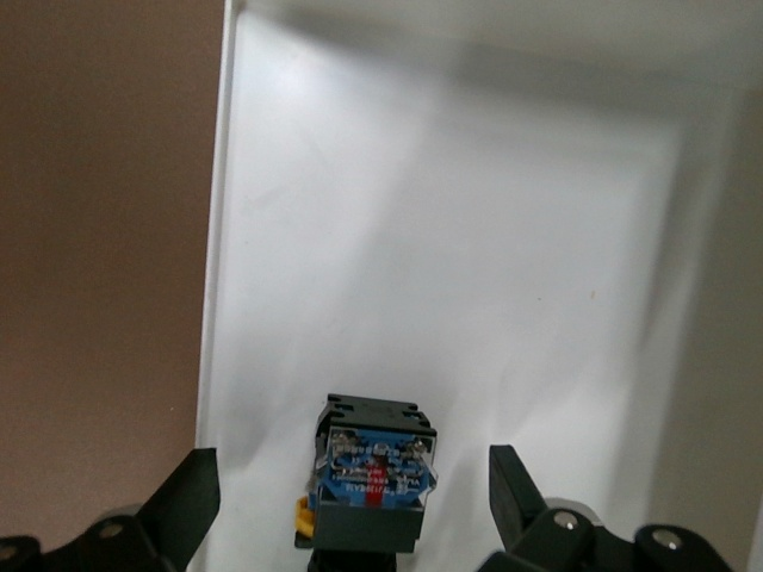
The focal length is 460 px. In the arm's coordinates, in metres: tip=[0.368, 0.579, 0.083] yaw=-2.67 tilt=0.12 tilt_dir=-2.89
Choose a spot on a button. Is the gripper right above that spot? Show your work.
Button: pixel (372, 478)
Going straight down, the gripper lands at: (354, 455)
Gap right in the image ≈ 0.004 m
Gap up in the image ≈ 0.006 m (measured in the arm's xy plane; from this camera angle, the point appears below the landing spot)
Image right, in the arm's axes = (cos(yaw), sin(yaw)) = (cos(-2.67), sin(-2.67)) = (-0.891, -0.454)
Image up, in the arm's axes = (-sin(yaw), cos(yaw)) = (0.454, -0.891)
Move = gap right × image right + gap up × image up = 0.004 × (-0.891, -0.454) + 0.006 × (0.454, -0.891) = (-0.001, -0.007) m
New position = tip + move = (0.368, 0.579) + (-0.001, -0.007) = (0.367, 0.572) m
Distance to move = √((-0.001)² + (-0.007)²) = 0.007 m
Lined up (within 0.02 m)? 0.007 < 0.02, so yes
